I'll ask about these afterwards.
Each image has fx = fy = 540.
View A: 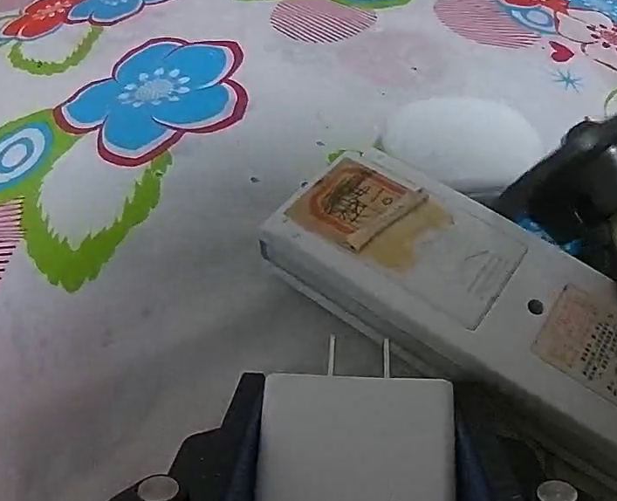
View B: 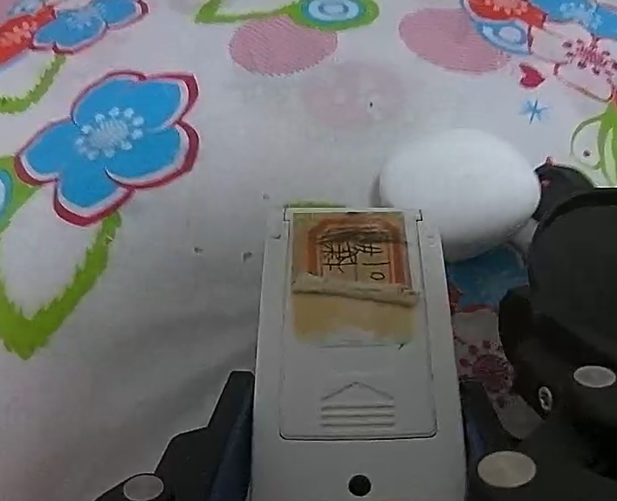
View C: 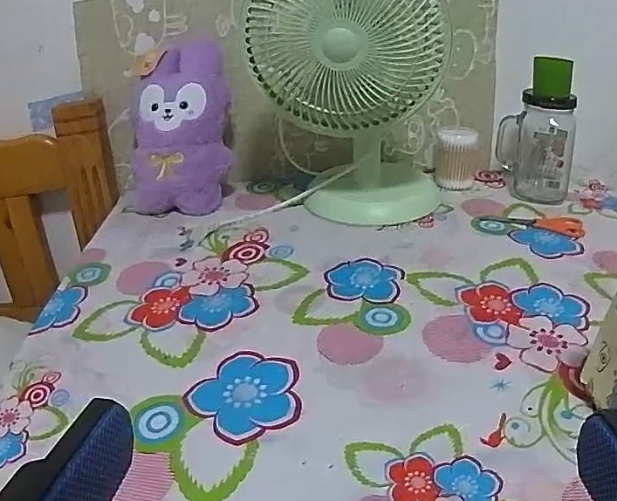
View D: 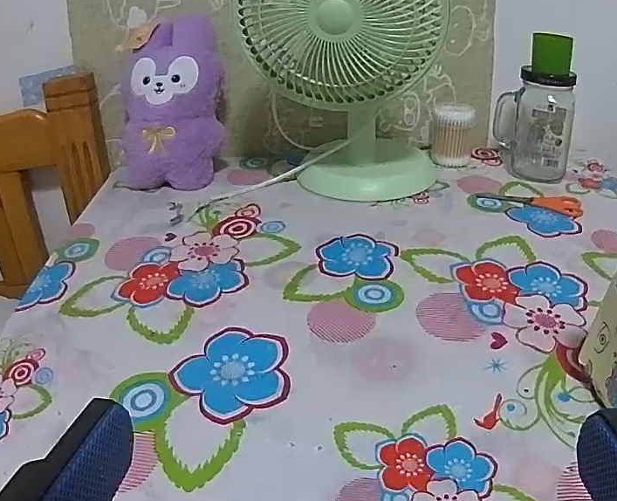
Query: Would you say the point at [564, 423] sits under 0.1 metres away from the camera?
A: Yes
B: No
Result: B
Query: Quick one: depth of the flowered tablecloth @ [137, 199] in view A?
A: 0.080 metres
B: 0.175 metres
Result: B
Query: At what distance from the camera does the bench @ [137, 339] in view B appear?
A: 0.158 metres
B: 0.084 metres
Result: A
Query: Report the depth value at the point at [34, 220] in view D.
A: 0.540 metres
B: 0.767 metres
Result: B
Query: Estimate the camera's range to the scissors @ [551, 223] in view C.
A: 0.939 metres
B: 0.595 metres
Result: B
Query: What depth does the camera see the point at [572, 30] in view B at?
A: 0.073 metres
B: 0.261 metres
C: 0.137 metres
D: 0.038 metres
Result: B
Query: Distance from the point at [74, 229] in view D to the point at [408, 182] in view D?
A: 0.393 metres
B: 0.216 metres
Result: A
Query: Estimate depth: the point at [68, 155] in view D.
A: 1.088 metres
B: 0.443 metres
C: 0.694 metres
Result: C
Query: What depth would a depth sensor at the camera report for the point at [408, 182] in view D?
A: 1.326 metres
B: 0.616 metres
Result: B
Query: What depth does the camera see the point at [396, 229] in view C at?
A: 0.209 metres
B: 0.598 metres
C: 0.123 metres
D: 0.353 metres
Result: B
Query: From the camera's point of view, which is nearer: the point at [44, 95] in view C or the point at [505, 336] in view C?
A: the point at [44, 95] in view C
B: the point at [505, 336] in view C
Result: B
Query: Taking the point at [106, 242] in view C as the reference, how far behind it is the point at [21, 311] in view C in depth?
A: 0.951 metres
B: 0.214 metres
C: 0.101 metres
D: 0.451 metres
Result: B
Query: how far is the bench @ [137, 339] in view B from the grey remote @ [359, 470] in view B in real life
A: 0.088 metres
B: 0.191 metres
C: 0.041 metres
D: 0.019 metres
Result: A
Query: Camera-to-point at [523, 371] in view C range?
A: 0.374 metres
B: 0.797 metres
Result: A
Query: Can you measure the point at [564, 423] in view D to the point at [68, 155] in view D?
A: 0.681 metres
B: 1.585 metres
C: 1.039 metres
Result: A
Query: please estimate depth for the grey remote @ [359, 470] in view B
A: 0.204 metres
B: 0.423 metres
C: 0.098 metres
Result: C
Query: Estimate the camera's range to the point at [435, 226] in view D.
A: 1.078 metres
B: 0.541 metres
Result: B
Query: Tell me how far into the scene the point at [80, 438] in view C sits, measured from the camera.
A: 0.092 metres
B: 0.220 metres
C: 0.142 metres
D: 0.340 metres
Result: A
